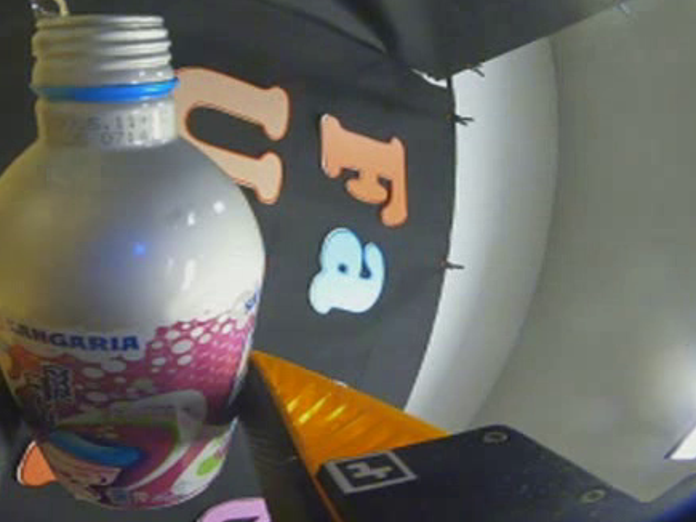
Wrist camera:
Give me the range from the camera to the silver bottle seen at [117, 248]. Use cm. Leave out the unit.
8.6
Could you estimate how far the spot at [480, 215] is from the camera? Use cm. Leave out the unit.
161.9
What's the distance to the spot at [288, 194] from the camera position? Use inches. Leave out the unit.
40.4
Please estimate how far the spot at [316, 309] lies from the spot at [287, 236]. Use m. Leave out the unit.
0.184
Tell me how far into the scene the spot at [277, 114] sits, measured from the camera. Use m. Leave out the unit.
1.013
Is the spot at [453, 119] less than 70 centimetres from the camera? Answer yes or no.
No
